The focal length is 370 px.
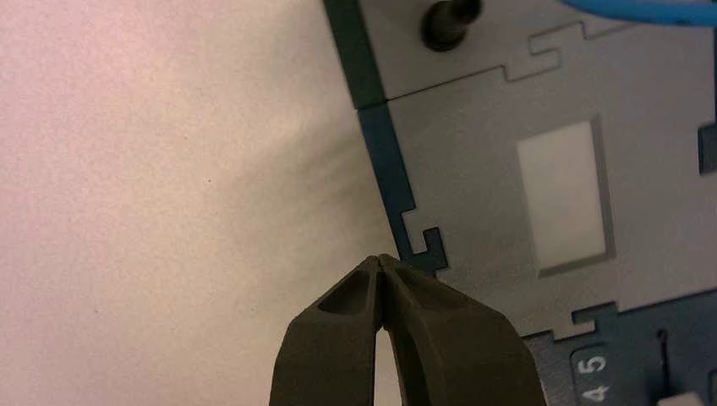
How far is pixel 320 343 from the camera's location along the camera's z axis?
0.075 m

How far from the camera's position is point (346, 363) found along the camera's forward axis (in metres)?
0.070

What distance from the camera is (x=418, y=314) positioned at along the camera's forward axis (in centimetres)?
8.8

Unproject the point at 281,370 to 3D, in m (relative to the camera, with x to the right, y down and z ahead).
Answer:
(-0.014, 0.032, 0.069)

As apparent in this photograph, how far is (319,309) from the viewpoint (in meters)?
0.090

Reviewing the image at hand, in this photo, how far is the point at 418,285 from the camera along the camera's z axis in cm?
10.6

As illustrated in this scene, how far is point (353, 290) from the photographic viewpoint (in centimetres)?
10.3

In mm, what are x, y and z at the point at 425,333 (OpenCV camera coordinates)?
(15, 29, 82)

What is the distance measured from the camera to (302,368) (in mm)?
70

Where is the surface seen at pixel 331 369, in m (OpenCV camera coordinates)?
(-0.005, 0.031, 0.070)

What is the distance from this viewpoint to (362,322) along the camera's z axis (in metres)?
0.083

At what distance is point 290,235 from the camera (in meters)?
0.184
